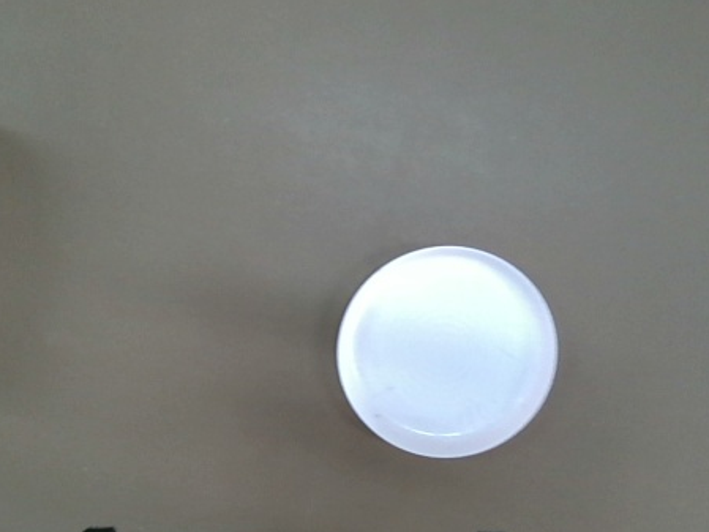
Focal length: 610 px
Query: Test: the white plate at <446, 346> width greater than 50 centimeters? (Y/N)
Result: N
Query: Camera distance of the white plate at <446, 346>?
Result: The depth is 53.3 centimeters.
